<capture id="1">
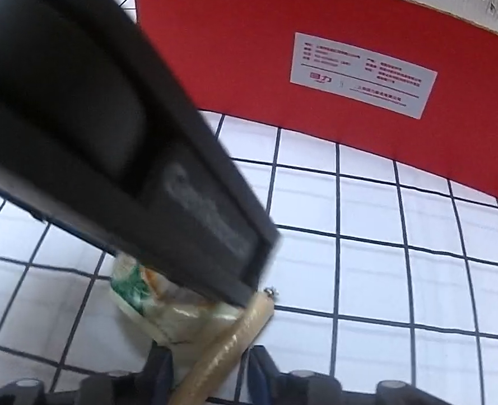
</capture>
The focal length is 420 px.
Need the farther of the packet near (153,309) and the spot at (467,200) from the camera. The spot at (467,200)
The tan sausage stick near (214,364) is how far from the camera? 0.149m
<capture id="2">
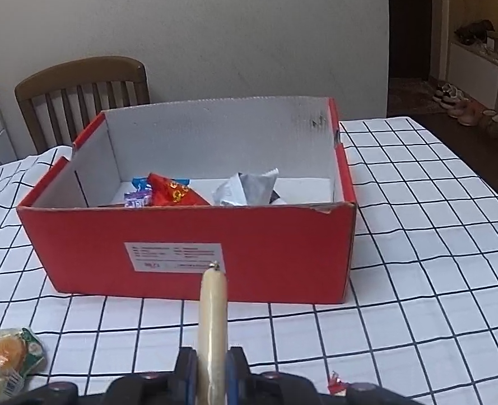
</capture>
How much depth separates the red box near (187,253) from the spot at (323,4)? 0.836m
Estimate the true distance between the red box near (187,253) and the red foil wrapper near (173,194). 0.080m
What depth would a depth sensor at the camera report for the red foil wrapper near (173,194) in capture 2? 0.383m
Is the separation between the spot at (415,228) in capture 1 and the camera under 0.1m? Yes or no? No
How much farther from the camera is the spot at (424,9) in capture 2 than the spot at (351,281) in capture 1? 2.452m
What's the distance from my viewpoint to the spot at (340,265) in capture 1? 0.200m
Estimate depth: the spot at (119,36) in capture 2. 1.126m
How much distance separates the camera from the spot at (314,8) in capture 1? 0.199m
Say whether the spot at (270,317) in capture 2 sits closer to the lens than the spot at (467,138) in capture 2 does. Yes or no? Yes
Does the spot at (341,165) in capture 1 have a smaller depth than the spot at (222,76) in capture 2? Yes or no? Yes
